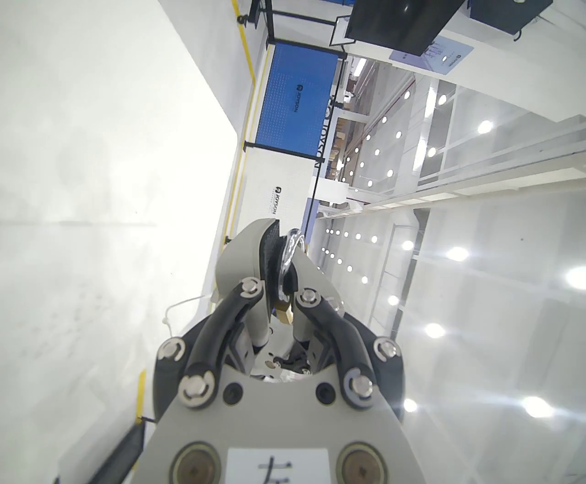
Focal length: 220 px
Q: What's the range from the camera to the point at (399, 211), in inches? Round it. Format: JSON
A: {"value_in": 378}
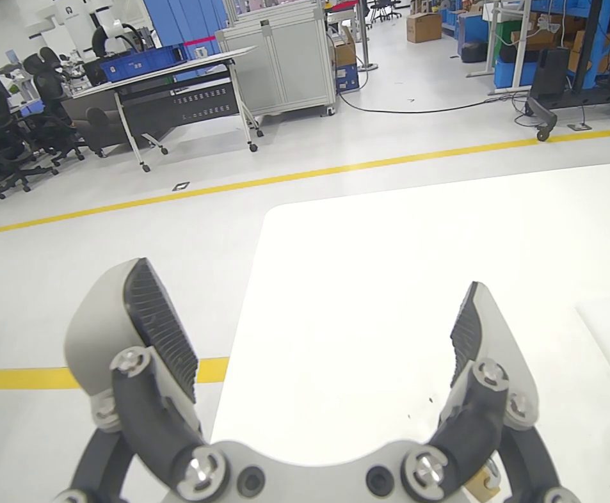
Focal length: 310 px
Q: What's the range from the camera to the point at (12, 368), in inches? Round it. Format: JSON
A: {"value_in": 56}
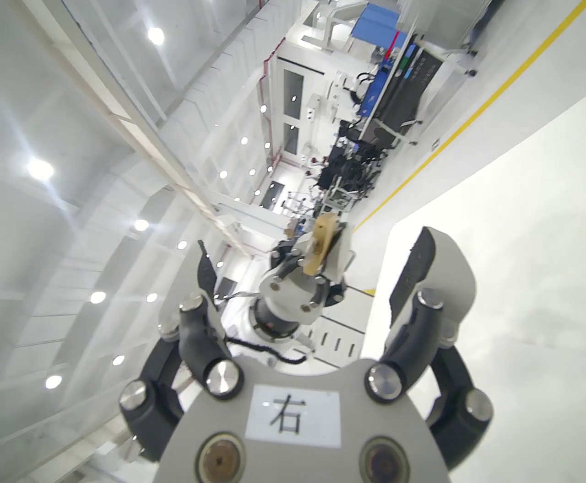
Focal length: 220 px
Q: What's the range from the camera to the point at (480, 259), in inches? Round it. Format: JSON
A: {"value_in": 11}
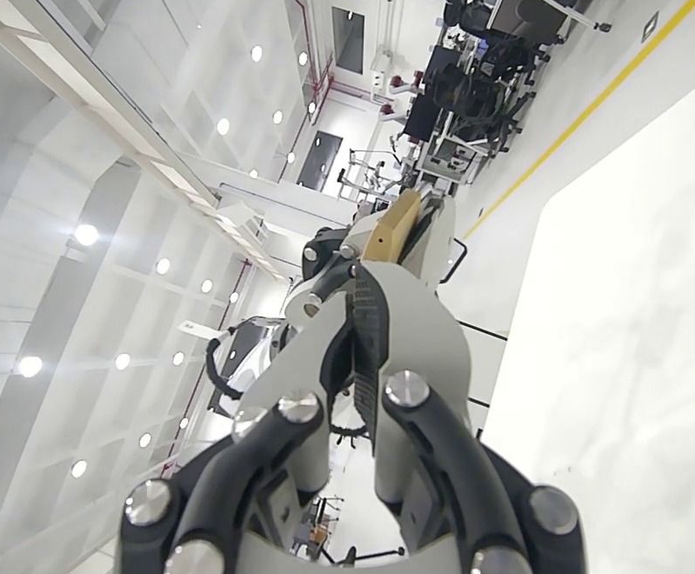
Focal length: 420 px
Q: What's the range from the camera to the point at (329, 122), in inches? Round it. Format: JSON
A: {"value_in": 309}
